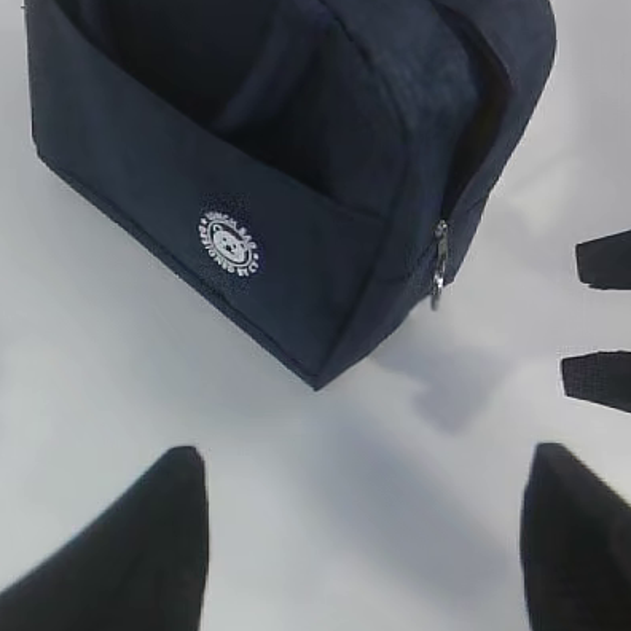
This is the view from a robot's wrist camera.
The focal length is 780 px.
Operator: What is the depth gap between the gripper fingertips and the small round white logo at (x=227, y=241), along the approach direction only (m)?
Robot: Close to 0.240 m.
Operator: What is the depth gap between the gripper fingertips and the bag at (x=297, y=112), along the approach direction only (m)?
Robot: Close to 0.191 m.
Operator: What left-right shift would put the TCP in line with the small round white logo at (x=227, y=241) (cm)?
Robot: Probably 6.1 cm to the left.
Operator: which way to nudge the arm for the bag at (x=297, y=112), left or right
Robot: Going by the photo, left.
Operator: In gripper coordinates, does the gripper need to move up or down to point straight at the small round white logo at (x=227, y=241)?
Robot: You'd move down.
